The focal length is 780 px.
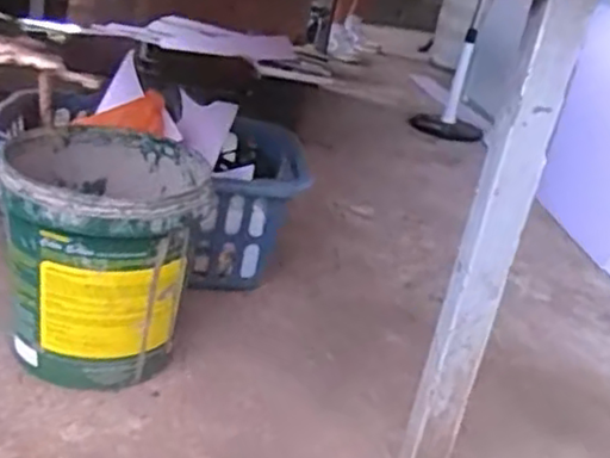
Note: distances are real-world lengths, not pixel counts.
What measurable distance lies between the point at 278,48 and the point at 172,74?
0.358m

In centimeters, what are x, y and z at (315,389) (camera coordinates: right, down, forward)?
(1.6, 26.0, 126.4)

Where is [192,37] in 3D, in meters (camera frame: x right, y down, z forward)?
(-0.352, -0.599, 2.438)

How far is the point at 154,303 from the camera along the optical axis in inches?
44.77

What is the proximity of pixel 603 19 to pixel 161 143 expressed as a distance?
1716 mm

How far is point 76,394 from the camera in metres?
1.151

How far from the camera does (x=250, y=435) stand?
1132 mm

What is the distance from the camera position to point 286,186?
4.649 feet

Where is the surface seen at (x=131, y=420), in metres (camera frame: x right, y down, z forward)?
(-0.248, 0.273, 1.113)

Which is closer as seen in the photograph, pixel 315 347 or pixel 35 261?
pixel 35 261

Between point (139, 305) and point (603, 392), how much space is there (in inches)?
34.11

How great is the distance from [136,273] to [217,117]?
0.545 meters

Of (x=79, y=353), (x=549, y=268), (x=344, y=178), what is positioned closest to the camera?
(x=79, y=353)

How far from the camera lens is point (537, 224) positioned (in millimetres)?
2039

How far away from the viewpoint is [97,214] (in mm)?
1012

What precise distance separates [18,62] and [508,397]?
2.100 metres

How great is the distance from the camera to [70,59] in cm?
263.6

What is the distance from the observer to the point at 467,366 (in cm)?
96.9

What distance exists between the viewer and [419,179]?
239.5cm

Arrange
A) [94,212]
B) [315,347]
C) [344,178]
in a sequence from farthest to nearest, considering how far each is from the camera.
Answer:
[344,178] → [315,347] → [94,212]

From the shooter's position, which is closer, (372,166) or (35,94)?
(35,94)

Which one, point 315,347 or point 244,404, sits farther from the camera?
point 315,347

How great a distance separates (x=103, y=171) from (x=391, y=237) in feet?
2.756
